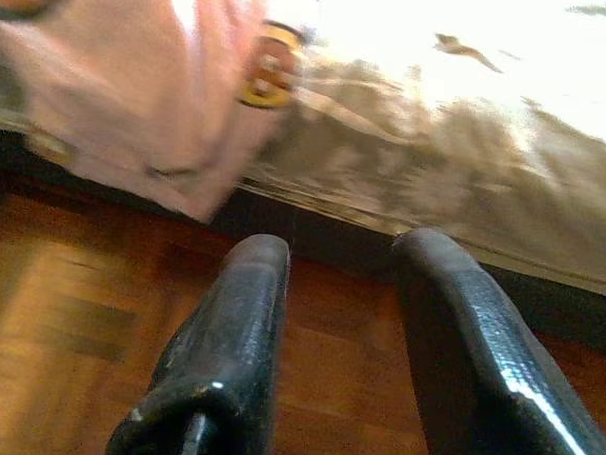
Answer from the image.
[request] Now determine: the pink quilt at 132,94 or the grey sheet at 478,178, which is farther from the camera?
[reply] grey sheet
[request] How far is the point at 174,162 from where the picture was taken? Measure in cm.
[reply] 45.5
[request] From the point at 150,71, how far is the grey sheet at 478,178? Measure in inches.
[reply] 14.0
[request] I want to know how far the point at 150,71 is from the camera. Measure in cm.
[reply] 37.2
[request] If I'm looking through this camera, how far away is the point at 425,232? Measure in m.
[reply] 0.095
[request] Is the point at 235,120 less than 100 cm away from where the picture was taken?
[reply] Yes
